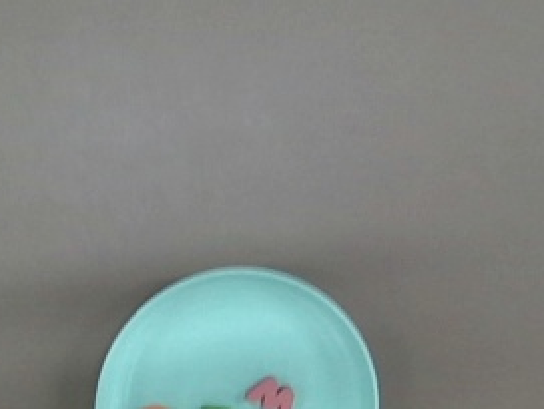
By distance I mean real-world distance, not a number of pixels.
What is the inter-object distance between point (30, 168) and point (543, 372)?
16.10 inches

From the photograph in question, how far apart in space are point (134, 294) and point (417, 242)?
0.211 m

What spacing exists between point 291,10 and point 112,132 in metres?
0.156

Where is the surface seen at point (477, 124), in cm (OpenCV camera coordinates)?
(15.1, -5.9, 58.1)

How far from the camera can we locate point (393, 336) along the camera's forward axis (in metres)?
0.576

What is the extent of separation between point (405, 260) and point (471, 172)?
8.1cm

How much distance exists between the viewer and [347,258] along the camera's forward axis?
0.570 m

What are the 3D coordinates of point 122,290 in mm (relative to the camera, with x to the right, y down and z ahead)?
(-108, 62, 548)

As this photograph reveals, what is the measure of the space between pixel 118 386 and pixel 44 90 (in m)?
0.214

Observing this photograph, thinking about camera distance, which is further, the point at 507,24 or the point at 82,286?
the point at 507,24

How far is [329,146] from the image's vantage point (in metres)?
0.566

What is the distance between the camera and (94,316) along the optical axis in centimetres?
54.6

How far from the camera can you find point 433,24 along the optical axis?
0.574m

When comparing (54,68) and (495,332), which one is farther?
(495,332)

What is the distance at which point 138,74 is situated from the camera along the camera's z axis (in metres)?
0.547

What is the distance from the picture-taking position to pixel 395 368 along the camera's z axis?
57.6cm

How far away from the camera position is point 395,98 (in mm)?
572

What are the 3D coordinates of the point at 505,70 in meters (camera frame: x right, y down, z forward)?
(0.172, -0.099, 0.583)

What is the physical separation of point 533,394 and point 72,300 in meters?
0.352

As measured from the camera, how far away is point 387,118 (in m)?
0.572

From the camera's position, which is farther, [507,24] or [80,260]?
[507,24]
